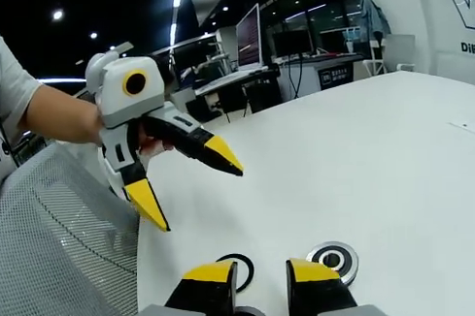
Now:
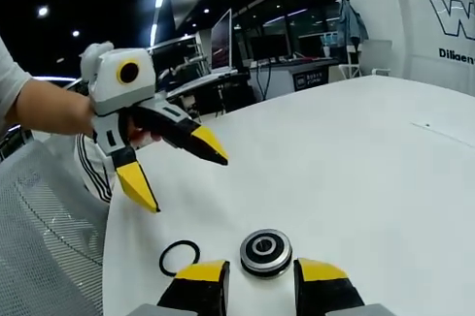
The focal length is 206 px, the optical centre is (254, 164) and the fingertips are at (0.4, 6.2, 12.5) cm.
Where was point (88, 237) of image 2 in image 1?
[113, 237]
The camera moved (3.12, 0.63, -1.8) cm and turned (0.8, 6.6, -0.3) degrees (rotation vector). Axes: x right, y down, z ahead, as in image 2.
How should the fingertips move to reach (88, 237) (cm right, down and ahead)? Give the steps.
Same point in image 1: (113, 237)
Lens distortion: too large to triangulate
Depth ~ 19.9 cm
Right of the camera ~ -22.7 cm
Down from the camera ~ 10.0 cm
Offset = (right, down, depth) - fingertips = (-22.7, 10.0, 19.9) - (0.4, 6.2, 12.5) = (-23.1, 3.8, 7.4) cm
Would the fingertips close on that exact spot? no
